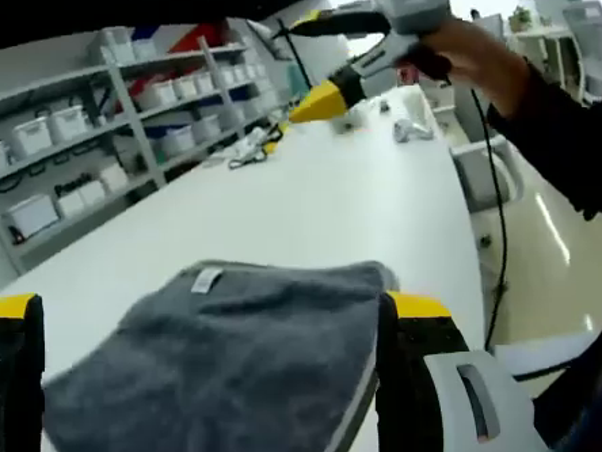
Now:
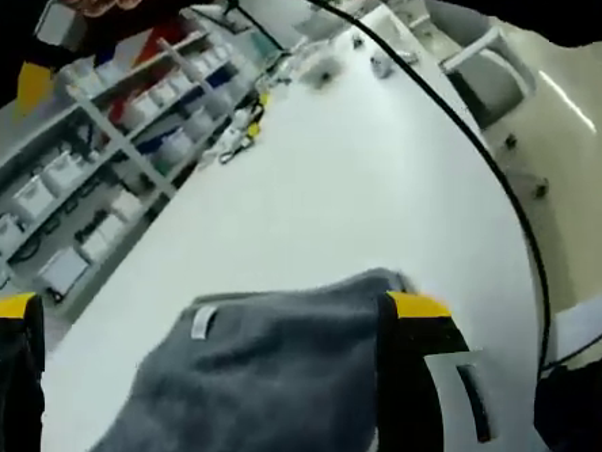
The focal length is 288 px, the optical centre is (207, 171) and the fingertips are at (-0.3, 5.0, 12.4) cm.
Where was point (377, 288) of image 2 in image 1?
[371, 273]
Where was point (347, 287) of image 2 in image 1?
[346, 270]
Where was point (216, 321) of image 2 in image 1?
[221, 280]
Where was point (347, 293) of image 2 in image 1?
[346, 274]
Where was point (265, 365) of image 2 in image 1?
[276, 313]
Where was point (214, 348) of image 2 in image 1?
[221, 299]
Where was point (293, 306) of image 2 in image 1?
[301, 276]
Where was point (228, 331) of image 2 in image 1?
[234, 289]
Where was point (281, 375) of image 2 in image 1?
[290, 321]
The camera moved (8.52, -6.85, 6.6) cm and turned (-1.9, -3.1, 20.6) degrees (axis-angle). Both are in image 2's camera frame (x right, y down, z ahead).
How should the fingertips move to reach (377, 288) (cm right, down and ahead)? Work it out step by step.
Match in image 1: (371, 273)
Lens distortion: too large to triangulate
Depth by eye ≈ 19.6 cm
Right of the camera ≈ 14.3 cm
Down from the camera ≈ 9.9 cm
From the fingertips = (right, down, depth) - fingertips = (14.3, 9.9, 19.6) - (-0.3, 5.0, 12.4) = (14.6, 4.9, 7.2) cm
Would the fingertips close on that exact spot? no
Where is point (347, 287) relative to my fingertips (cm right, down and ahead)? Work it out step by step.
Match in image 1: (346, 270)
Lens distortion: too large to triangulate
Depth by eye ≈ 22.6 cm
Right of the camera ≈ 12.9 cm
Down from the camera ≈ 10.7 cm
From the fingertips = (right, down, depth) - fingertips = (12.9, 10.7, 22.6) - (-0.3, 5.0, 12.4) = (13.2, 5.7, 10.2) cm
Would the fingertips close on that exact spot? no
